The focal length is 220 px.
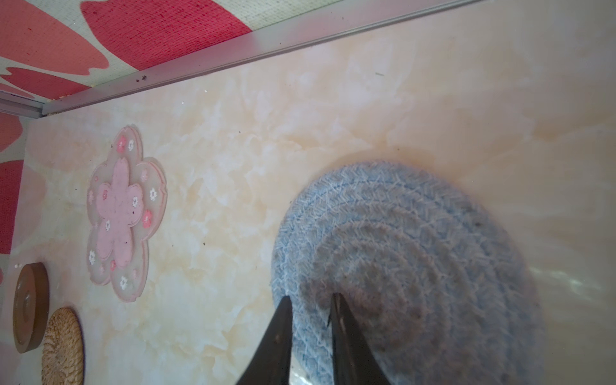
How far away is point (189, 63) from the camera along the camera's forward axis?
0.209m

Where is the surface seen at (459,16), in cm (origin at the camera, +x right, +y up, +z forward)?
(6.2, 6.6, 9.0)

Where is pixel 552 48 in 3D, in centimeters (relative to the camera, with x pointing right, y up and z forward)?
(8.5, 4.5, 7.6)

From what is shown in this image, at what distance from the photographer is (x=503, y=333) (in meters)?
0.071

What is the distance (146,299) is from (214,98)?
167mm

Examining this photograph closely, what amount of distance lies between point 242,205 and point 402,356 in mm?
109

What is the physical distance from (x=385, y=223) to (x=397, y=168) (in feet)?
0.074

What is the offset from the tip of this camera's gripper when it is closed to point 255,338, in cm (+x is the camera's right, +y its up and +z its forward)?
(-3.1, -3.4, 3.1)

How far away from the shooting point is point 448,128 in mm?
88

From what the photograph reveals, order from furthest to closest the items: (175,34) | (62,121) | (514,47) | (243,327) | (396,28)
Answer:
(62,121) → (175,34) → (243,327) → (396,28) → (514,47)

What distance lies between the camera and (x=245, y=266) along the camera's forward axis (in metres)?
0.133

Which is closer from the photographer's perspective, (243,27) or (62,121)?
(243,27)

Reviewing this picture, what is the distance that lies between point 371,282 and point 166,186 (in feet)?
0.580

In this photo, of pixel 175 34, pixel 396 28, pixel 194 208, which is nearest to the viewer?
pixel 396 28

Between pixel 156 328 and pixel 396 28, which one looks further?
pixel 156 328

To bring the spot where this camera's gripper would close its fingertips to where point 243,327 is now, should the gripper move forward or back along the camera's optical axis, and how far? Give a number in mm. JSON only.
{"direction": "forward", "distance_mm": 36}

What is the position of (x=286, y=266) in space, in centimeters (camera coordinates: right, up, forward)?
(-1.3, -4.0, 11.2)

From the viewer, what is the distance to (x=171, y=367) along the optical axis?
0.159 metres

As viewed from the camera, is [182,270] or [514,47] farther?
[182,270]

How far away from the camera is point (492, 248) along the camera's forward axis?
7.5 cm

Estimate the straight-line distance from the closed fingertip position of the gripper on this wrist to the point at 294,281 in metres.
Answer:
0.017

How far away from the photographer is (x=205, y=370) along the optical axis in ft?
0.468

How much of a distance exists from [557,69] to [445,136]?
38 mm

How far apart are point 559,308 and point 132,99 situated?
0.328 m

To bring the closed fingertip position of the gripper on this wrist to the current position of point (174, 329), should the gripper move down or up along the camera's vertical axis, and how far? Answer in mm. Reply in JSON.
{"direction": "down", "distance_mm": 51}

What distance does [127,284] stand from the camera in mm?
195

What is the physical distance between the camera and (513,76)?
0.080m
